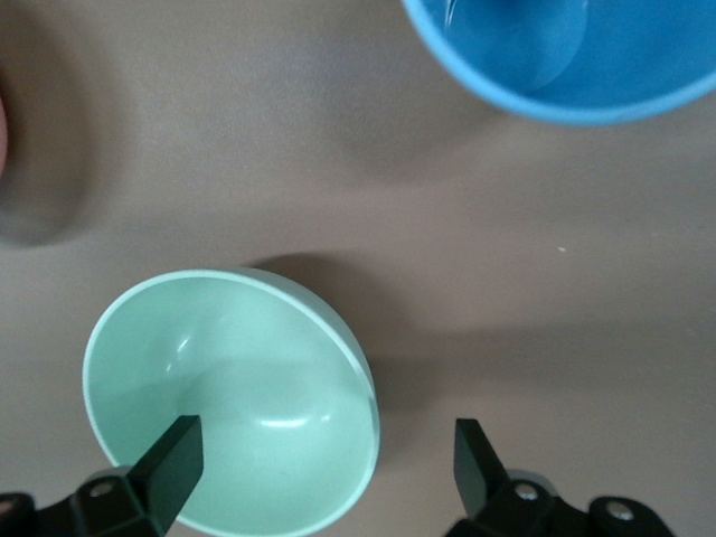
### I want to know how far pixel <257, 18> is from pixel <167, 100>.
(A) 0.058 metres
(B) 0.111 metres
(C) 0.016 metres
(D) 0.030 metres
A

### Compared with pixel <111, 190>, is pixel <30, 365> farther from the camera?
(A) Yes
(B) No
A

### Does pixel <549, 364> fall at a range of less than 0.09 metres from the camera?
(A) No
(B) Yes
A

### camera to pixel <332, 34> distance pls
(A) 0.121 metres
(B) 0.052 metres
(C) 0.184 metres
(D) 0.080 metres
C

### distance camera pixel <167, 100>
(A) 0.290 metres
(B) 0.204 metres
B

